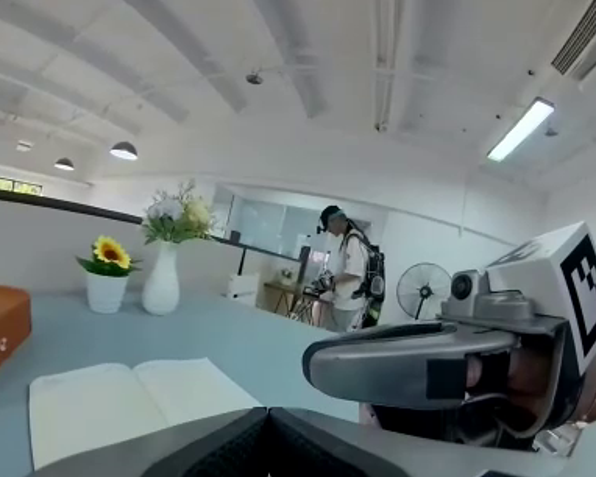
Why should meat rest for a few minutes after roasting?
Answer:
Resting helps the meat keep its juices when it is cut.
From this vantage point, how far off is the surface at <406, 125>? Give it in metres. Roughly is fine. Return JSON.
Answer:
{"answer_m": 3.6}
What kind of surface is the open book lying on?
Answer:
It is lying on a blue-grey tabletop.
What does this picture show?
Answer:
A wide-angle view shows a table with an open book, a white vase of flowers and a potted sunflower, with a gripper on the right and a person wearing a backpack standing in the background.
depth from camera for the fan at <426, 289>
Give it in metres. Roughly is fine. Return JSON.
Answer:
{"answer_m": 3.1}
